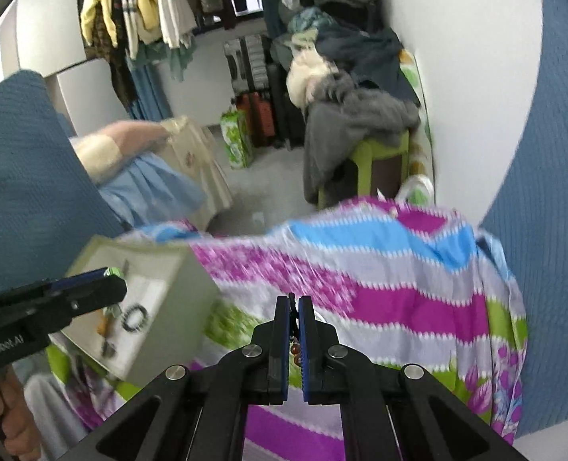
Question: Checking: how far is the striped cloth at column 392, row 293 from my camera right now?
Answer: 30.5 cm

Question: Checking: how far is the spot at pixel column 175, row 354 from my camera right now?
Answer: 24.3 cm

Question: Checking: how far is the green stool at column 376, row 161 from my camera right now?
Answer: 67.5 cm

